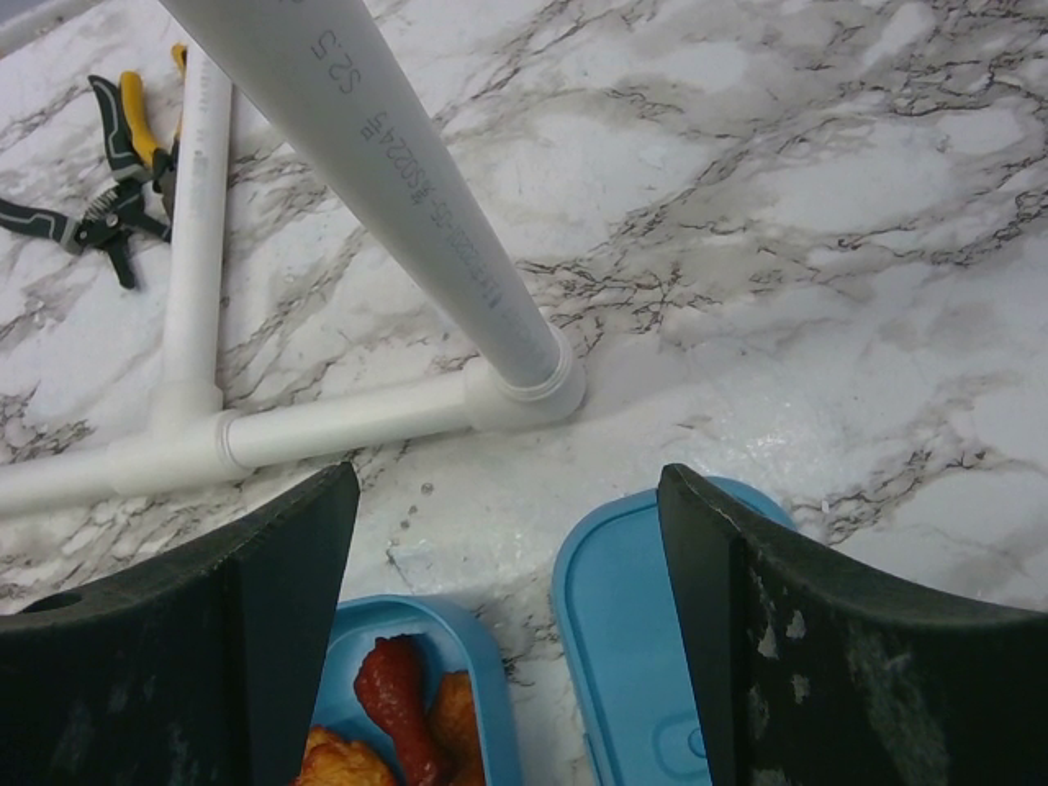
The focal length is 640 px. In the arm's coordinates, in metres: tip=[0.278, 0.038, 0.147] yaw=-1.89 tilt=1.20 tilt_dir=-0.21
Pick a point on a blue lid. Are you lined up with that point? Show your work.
Blue lid: pixel (613, 596)
Where the gripper would land if it went straight down: (600, 535)
Error right in the image ≈ 0.004 m
Error up in the image ≈ -0.024 m
Image right, in the arm's axes = (cos(yaw), sin(yaw)) = (cos(-1.89), sin(-1.89)) = (-0.314, -0.949)
Image up, in the arm's axes = (-sin(yaw), cos(yaw)) = (0.949, -0.314)
Move = error right × image right + error up × image up = 0.004 × (-0.314, -0.949) + (-0.024) × (0.949, -0.314) = (-0.024, 0.004) m
Goal = tip + move = (0.278, 0.038) + (-0.024, 0.004) = (0.254, 0.042) m
Distance to move = √((-0.024)² + 0.004²) = 0.024 m
Lined up (within 0.02 m)? 0.024 ≥ 0.02, so no
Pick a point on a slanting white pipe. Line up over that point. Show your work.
Slanting white pipe: pixel (187, 397)
Where the gripper would land if it went straight down: (600, 535)
Error right in the image ≈ -0.195 m
Error up in the image ≈ 0.071 m
Image right, in the arm's axes = (cos(yaw), sin(yaw)) = (cos(-1.89), sin(-1.89)) = (-0.314, -0.949)
Image up, in the arm's axes = (-sin(yaw), cos(yaw)) = (0.949, -0.314)
Move = error right × image right + error up × image up = -0.195 × (-0.314, -0.949) + 0.071 × (0.949, -0.314) = (0.129, 0.163) m
Goal = tip + move = (0.278, 0.038) + (0.129, 0.163) = (0.407, 0.201) m
Distance to move = √(0.129² + 0.163²) = 0.208 m
Already lined up (within 0.02 m)? 0.208 ≥ 0.02, so no
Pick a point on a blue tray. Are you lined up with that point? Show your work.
Blue tray: pixel (464, 650)
Where the gripper would land if it went straight down: (600, 535)
Error right in the image ≈ -0.045 m
Error up in the image ≈ -0.042 m
Image right, in the arm's axes = (cos(yaw), sin(yaw)) = (cos(-1.89), sin(-1.89)) = (-0.314, -0.949)
Image up, in the arm's axes = (-sin(yaw), cos(yaw)) = (0.949, -0.314)
Move = error right × image right + error up × image up = -0.045 × (-0.314, -0.949) + (-0.042) × (0.949, -0.314) = (-0.026, 0.056) m
Goal = tip + move = (0.278, 0.038) + (-0.026, 0.056) = (0.252, 0.094) m
Distance to move = √((-0.026)² + 0.056²) = 0.062 m
Lined up (within 0.02 m)? 0.062 ≥ 0.02, so no
